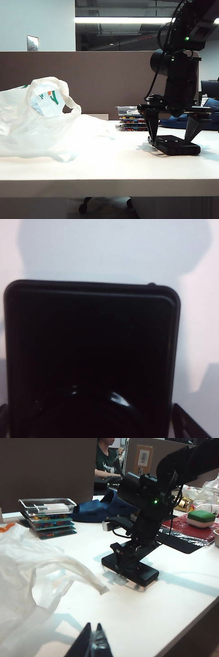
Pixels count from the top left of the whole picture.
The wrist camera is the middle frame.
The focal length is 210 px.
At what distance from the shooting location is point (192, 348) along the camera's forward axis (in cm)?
9.7

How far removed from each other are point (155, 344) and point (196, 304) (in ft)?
0.099

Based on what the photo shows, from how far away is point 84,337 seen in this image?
0.080 m

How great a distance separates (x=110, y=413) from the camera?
8.1 cm

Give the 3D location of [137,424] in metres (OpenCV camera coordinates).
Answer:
(0.011, 0.038, 0.083)

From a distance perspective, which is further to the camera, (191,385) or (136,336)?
(191,385)

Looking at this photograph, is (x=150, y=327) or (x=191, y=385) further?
(x=191, y=385)

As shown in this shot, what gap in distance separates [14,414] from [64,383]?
0.087 feet

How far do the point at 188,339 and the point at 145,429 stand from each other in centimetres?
4.3

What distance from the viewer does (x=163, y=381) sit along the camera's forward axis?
0.082 m

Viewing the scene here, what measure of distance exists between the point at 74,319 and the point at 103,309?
0.012m

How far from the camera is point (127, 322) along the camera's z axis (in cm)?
7.9

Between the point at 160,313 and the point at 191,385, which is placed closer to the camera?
the point at 160,313

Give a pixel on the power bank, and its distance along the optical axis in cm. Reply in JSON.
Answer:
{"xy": [92, 356], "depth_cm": 8.1}

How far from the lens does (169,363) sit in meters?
0.081

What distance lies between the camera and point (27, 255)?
3.58 inches

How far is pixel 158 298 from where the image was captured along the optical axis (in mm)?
77

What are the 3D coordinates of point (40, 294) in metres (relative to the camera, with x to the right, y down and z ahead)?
(-0.026, -0.013, 0.079)
